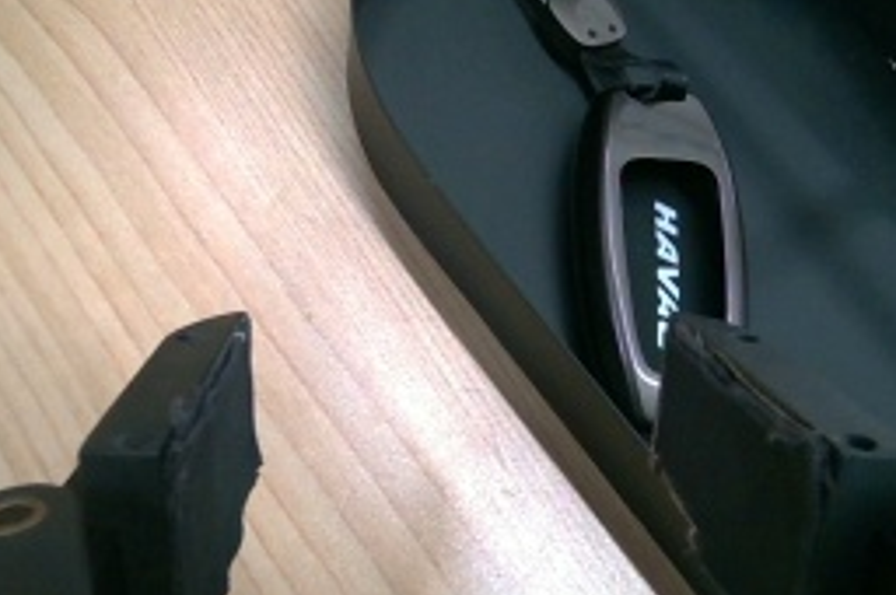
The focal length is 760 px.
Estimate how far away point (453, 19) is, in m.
0.216
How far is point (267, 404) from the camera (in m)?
0.178
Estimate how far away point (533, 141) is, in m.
0.206
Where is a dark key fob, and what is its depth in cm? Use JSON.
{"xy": [656, 222], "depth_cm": 19.1}
